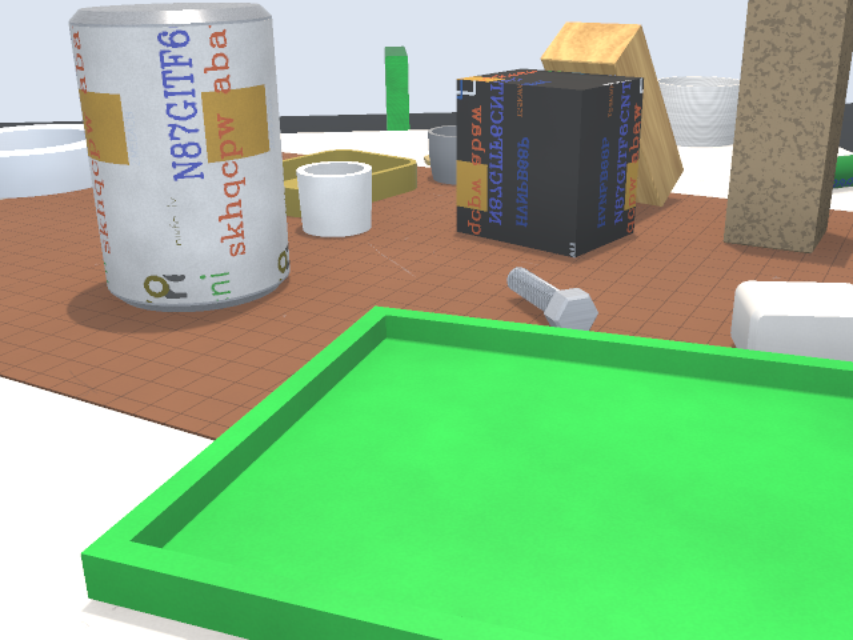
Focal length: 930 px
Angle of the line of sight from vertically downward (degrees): 69°
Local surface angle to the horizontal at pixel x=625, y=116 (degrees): 90°
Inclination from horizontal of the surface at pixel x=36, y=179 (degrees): 90°
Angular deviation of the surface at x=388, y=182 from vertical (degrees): 0°
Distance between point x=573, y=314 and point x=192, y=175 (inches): 5.7 in
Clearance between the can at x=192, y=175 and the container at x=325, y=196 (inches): 1.7 in
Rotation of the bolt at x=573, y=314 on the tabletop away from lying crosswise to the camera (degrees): 68°
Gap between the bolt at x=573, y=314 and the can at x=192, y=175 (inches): 3.6 in
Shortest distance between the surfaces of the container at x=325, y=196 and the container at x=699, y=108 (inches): 11.1 in
